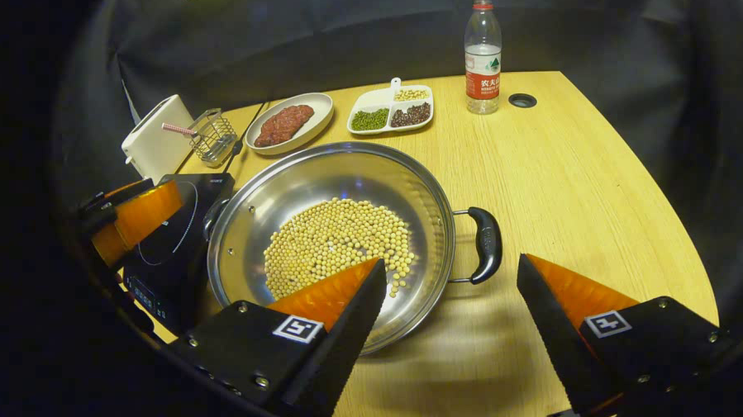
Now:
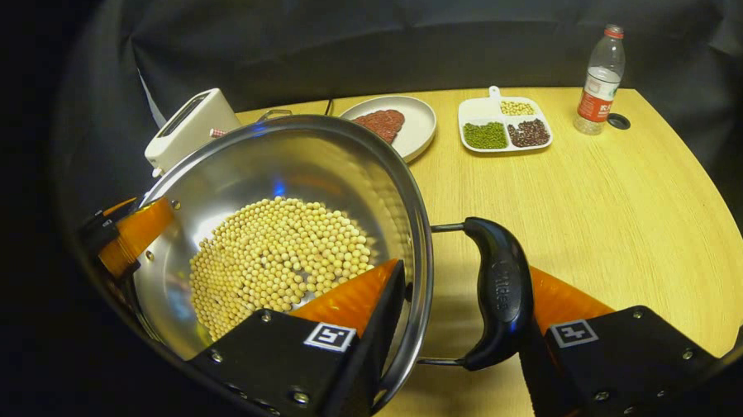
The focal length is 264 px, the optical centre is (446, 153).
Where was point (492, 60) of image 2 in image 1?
[399, 54]
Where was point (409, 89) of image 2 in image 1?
[331, 87]
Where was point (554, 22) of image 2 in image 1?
[449, 10]
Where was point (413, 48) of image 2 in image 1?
[325, 50]
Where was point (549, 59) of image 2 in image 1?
[450, 47]
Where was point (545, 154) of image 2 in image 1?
[423, 134]
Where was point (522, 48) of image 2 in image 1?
[421, 39]
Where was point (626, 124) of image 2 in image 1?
[531, 103]
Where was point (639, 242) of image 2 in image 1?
[507, 220]
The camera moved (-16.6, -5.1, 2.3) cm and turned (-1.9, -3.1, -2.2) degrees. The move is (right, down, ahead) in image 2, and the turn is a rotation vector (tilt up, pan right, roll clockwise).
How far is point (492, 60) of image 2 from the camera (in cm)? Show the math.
Match in image 1: (399, 54)
Lens distortion: too large to triangulate
Depth ≈ 49.9 cm
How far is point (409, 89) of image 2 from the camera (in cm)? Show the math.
Match in image 1: (331, 87)
Lens distortion: too large to triangulate
Depth ≈ 55.9 cm
